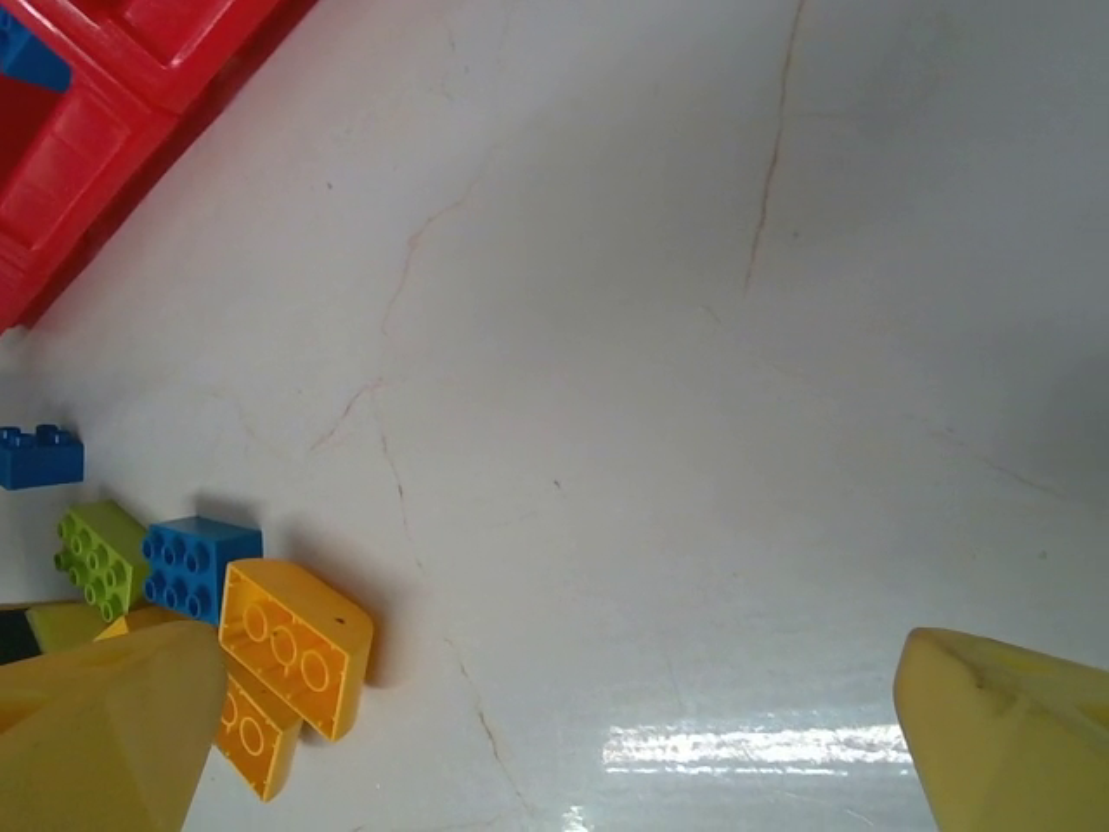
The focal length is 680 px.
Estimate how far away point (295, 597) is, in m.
0.22
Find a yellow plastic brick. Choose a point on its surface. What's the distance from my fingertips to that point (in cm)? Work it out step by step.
Where the fingertips would meet: at (561, 659), depth ≈ 9.4 cm
Yellow plastic brick: at (302, 637), depth ≈ 21.1 cm
Forward = object depth − fingertip depth = 21.1 − 9.4 = 11.7 cm
Right of the fingertips ≈ -7.9 cm
Down from the fingertips ≈ 3.5 cm
Total distance = √(forward² + right² + down²) = √(11.7² + (-7.9)² + 3.5²) = 14.5 cm
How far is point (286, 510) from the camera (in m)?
0.25
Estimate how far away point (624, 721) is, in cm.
17.3
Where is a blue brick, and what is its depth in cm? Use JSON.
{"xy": [44, 458], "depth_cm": 32.4}
